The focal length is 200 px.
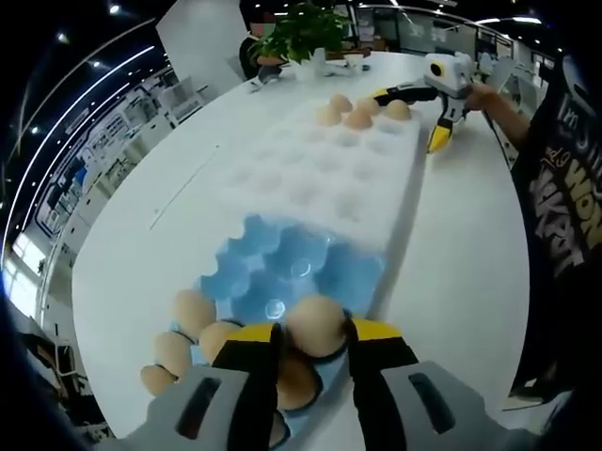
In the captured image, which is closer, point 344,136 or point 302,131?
point 344,136

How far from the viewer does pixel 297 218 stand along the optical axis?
182mm

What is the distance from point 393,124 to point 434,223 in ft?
0.548

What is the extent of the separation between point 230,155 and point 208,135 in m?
0.215

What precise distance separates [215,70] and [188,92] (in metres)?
0.560

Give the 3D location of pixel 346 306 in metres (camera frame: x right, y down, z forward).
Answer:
(0.027, 0.056, 0.134)

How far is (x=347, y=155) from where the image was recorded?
226mm

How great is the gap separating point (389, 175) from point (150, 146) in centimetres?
268.1

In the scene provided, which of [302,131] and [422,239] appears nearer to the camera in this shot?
[422,239]

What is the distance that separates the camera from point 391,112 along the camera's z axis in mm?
256

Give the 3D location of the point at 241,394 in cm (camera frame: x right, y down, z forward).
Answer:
(-2.3, 5.7, 4.8)

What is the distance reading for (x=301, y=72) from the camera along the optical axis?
614mm

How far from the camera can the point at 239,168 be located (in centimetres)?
26.1

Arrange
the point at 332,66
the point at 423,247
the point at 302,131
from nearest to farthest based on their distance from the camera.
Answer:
the point at 423,247 < the point at 302,131 < the point at 332,66

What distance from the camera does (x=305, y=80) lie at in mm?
617

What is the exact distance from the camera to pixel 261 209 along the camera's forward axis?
0.655 feet

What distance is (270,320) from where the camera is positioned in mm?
145

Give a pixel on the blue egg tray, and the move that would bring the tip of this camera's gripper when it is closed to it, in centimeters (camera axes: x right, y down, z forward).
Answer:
(282, 272), offset (-2.0, -1.4, 3.8)
